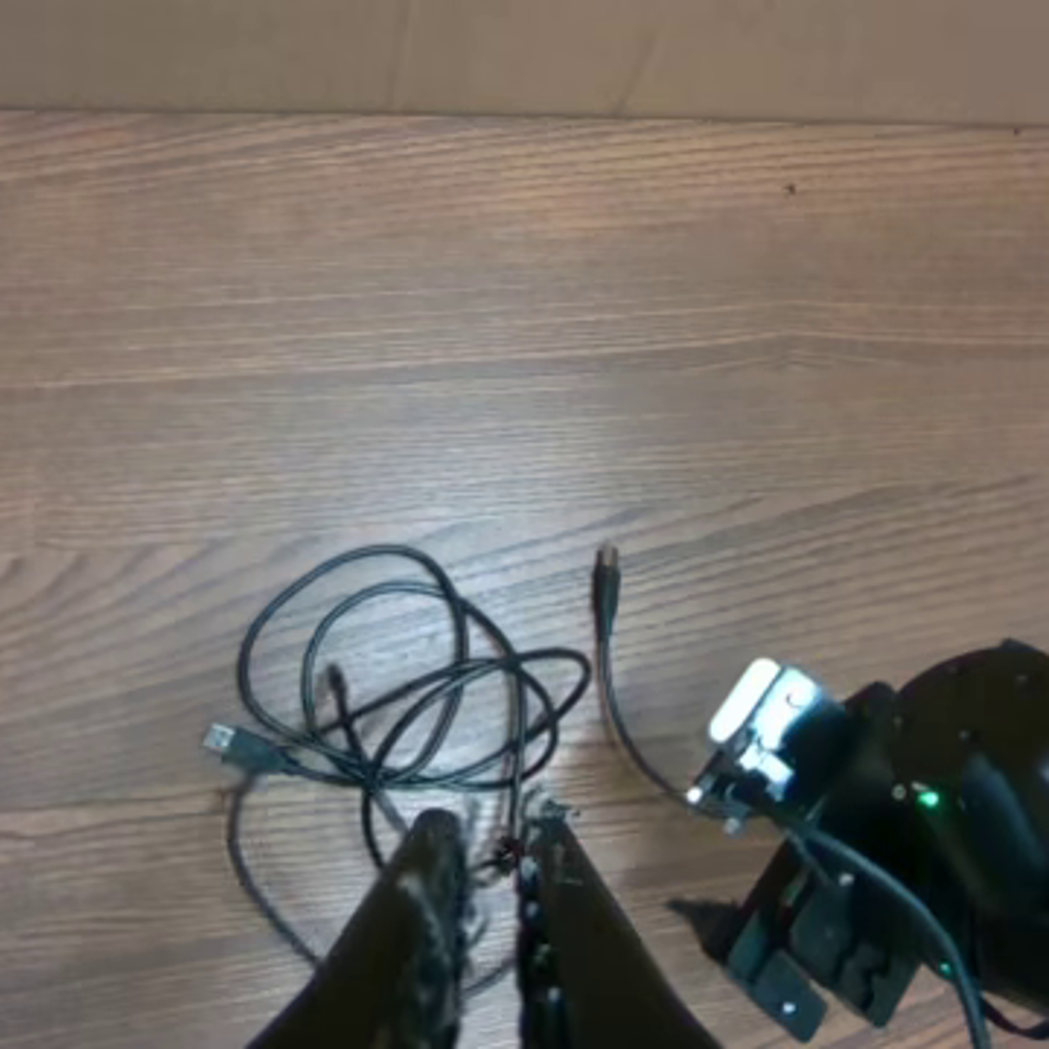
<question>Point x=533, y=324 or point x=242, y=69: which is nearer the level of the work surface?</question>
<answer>point x=533, y=324</answer>
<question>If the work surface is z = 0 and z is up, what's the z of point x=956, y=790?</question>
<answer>25.4 cm</answer>
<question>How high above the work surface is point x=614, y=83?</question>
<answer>2.9 cm</answer>
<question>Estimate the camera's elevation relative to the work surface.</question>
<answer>50.1 cm</answer>
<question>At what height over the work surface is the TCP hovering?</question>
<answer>40.2 cm</answer>
